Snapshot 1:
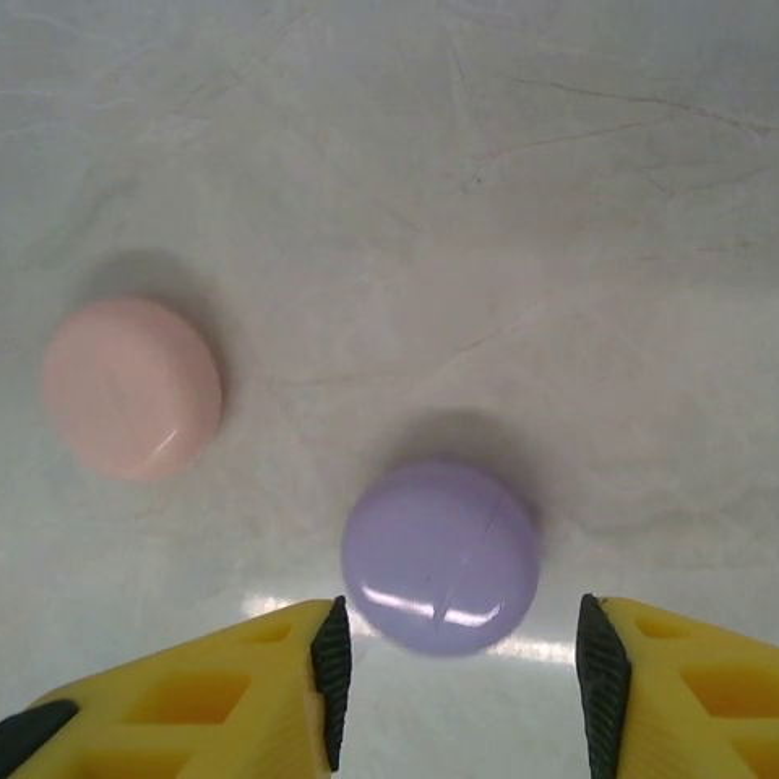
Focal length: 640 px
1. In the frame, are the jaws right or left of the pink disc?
Right.
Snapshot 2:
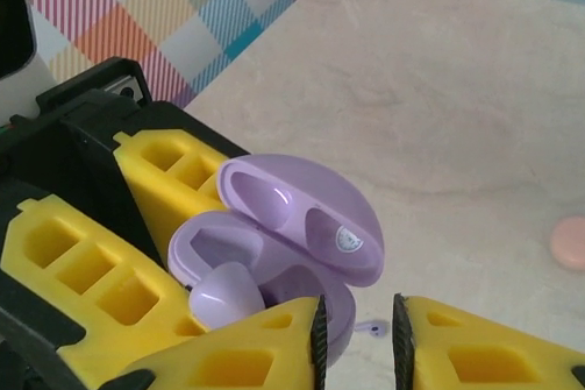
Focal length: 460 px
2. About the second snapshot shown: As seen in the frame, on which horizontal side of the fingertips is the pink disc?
Right.
